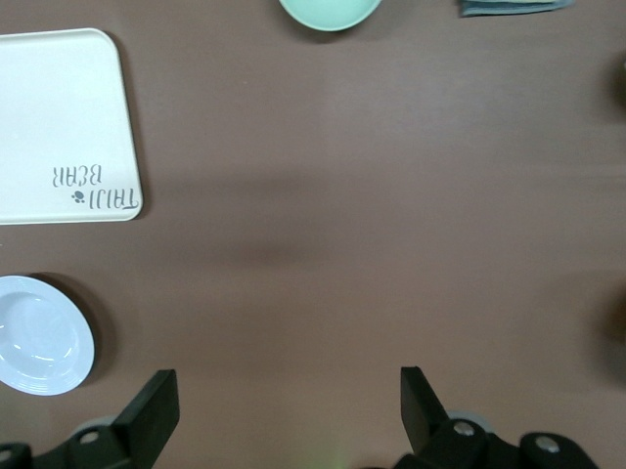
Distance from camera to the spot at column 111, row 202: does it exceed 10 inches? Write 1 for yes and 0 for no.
1

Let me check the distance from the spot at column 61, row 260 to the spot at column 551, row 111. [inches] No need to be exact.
Approximately 30 inches.

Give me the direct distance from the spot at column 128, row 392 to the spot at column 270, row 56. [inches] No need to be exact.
About 24 inches.

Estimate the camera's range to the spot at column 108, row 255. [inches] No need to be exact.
I'd say 24 inches.

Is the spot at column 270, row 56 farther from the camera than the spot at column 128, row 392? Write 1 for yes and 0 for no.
0

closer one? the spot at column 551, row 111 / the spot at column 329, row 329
The spot at column 551, row 111.

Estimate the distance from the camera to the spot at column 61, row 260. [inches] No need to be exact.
Maybe 24 inches.

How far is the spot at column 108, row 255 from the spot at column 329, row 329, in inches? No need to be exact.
Around 15 inches.

